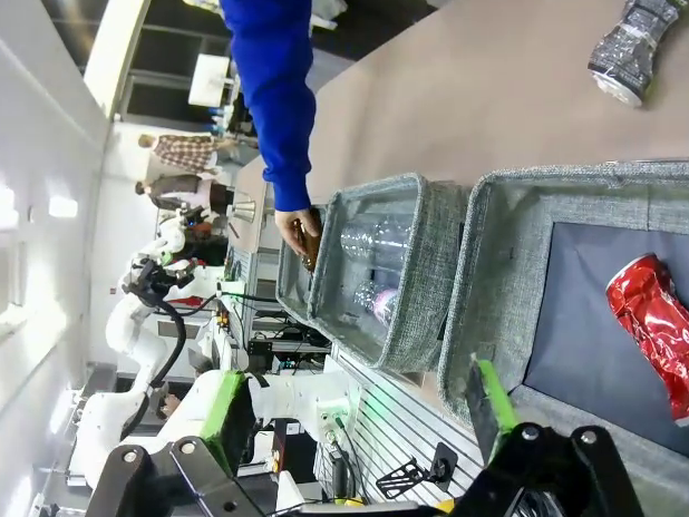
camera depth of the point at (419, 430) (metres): 0.72
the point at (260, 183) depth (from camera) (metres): 2.02
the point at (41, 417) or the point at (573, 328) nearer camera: point at (573, 328)
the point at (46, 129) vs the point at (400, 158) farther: point at (46, 129)
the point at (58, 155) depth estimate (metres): 3.18
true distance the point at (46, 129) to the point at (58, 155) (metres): 0.49
